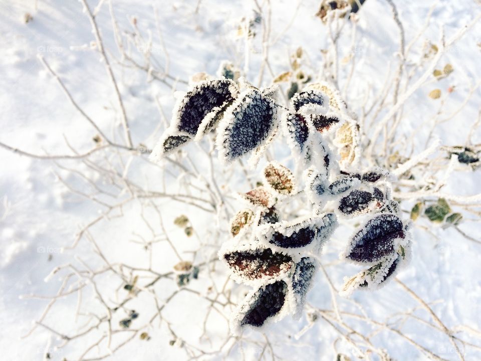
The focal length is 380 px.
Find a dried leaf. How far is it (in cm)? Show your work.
Location: (258, 264)
Edge pixels: (226, 261), (293, 265)
Size in pixels = √((293 − 226)² + (265 − 261)²) = 67 px
Actual size ≈ 2.5 cm
Distance from the camera = focal length × actual size / size in pixels = 380 × 2.5 / 67 = 14.2 cm
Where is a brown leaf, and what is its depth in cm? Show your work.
Location: (279, 178)
Edge pixels: (267, 165), (291, 191)
Size in pixels = √((291 − 267)² + (191 − 165)²) = 35 px
Actual size ≈ 1.7 cm
Distance from the camera = focal length × actual size / size in pixels = 380 × 1.7 / 35 = 18.5 cm
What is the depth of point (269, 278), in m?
0.136
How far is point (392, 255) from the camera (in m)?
0.148
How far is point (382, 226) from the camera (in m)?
0.148
